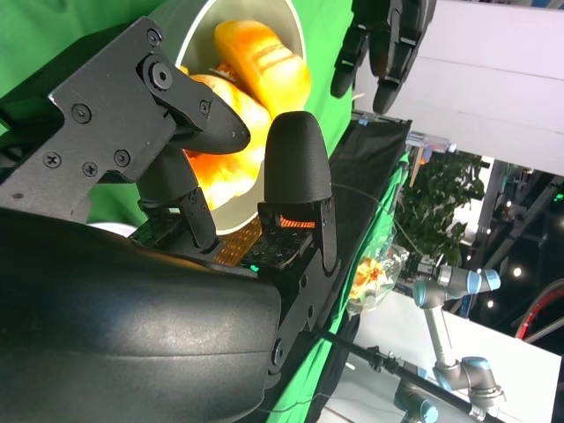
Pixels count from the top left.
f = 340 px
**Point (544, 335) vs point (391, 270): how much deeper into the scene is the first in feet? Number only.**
13.6

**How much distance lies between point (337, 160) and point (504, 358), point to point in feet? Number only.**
4.9

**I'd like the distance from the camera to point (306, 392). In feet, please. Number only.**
3.3

